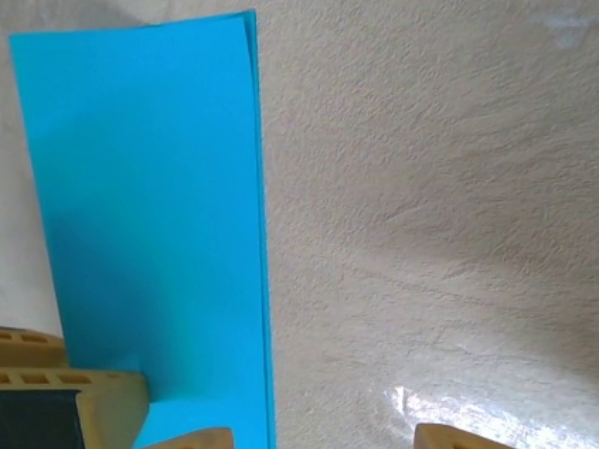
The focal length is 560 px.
- How far into the scene is the spot at pixel 156,309, counting from the camera?
- about 18cm
- Given the spot at pixel 245,3 and the spot at pixel 240,431, return the one farther from the camera.
- the spot at pixel 240,431
- If I'm looking through this camera, how far away is the spot at pixel 319,14?
- about 12cm
- What distance is the spot at pixel 173,10 from the camera at?
- about 15cm
- Say the depth of the spot at pixel 322,367.
- about 14cm
- how far is it the spot at pixel 156,309 to the spot at pixel 426,204
- about 11cm
- Please determine how far apart the spot at pixel 322,367 and the spot at pixel 173,10 are.
- about 10cm
- Depth estimate for the spot at pixel 426,204, please.
- about 11cm
